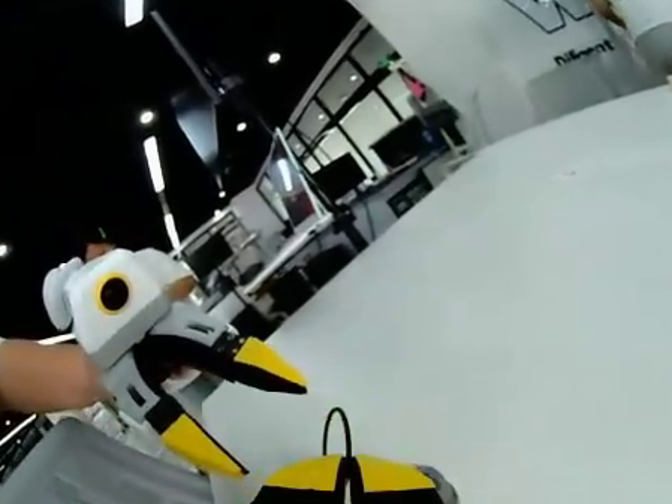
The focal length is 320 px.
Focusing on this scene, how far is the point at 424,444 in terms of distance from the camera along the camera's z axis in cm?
15.6

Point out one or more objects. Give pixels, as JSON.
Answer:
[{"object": "rubber ring", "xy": [338, 432]}]

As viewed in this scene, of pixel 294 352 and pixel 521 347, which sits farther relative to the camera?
pixel 294 352

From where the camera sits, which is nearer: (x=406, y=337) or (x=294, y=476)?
(x=294, y=476)

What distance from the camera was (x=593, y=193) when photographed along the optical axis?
0.253 m

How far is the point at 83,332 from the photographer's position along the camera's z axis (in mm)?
150

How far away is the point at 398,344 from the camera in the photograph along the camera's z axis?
276 mm

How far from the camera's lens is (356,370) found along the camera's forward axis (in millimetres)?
284

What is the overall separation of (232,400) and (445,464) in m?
0.380

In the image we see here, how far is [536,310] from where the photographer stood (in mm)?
190

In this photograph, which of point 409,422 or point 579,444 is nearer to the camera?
point 579,444

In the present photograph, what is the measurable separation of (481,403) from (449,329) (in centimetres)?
9.1

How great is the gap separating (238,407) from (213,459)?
0.283 metres

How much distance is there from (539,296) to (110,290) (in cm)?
29.9

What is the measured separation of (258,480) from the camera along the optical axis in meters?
0.215

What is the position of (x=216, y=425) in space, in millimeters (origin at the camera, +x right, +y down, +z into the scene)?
(-173, 238, 376)

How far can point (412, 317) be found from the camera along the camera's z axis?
30.5 centimetres

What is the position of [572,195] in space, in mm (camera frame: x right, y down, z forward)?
(265, -75, 284)
